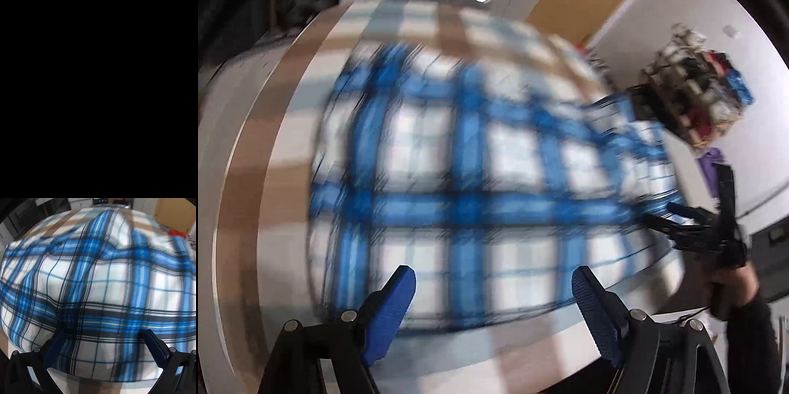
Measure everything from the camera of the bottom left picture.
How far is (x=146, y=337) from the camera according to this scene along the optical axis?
89mm

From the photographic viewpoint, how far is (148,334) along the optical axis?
3.36 inches

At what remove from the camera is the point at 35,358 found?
48mm

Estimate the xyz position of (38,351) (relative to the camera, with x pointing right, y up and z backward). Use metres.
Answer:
(-0.052, -0.046, -0.056)

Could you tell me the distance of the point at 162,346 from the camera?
5.9 cm

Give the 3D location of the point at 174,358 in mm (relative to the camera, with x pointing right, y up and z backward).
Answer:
(59, -48, -41)

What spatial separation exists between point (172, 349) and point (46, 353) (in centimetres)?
10.9

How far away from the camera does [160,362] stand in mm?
50

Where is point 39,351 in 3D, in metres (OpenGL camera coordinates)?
(-0.051, -0.046, -0.057)

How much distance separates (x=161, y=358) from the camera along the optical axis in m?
0.052

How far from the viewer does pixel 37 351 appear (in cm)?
5.7

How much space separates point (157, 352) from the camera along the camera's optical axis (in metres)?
0.060

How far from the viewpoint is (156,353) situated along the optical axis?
0.061m
